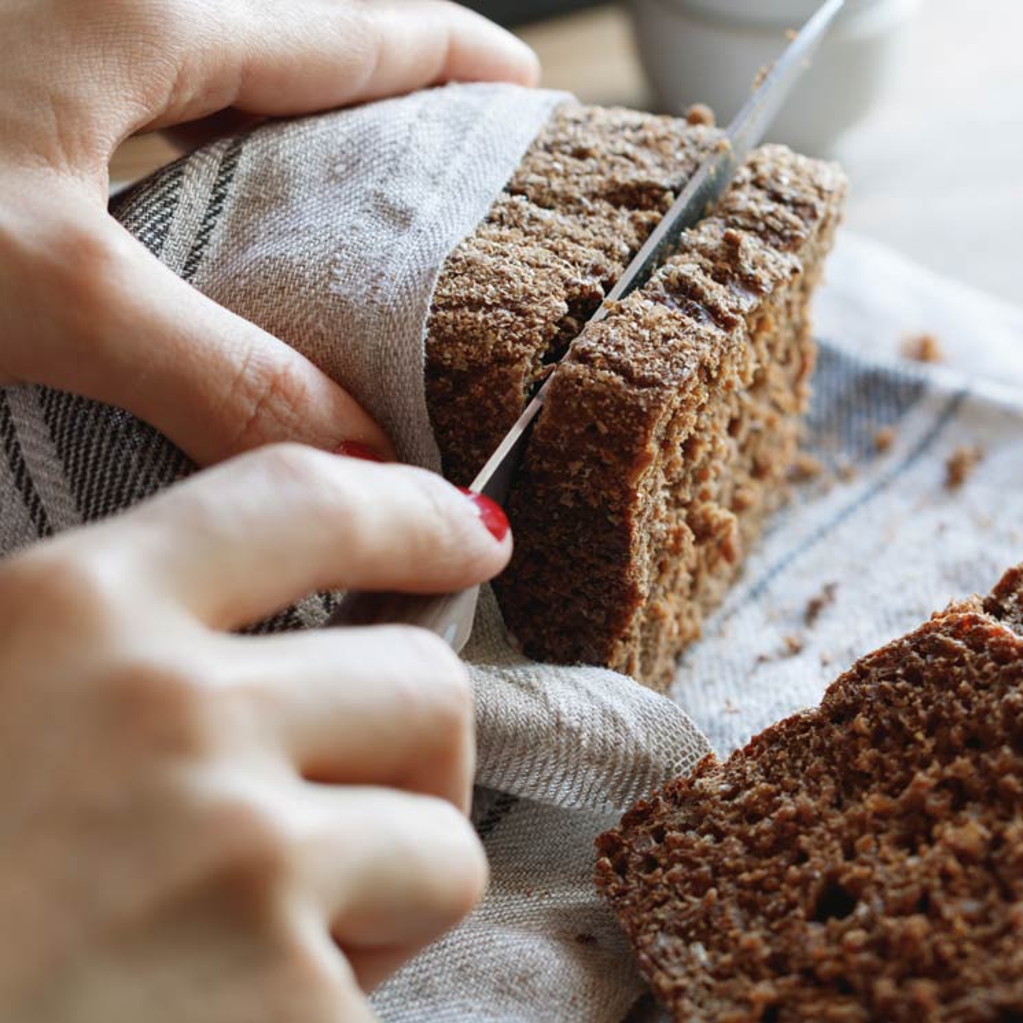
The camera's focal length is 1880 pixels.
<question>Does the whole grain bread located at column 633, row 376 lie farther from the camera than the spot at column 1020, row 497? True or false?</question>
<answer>false</answer>
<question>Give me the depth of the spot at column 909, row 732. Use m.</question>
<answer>I'd estimate 0.36 m.</answer>
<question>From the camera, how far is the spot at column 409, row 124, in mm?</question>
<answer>I'd say 417 mm.</answer>
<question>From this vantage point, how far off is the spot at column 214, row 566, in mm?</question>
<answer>Approximately 291 mm.</answer>
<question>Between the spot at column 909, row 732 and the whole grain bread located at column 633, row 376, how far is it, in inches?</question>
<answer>I get 3 in.</answer>
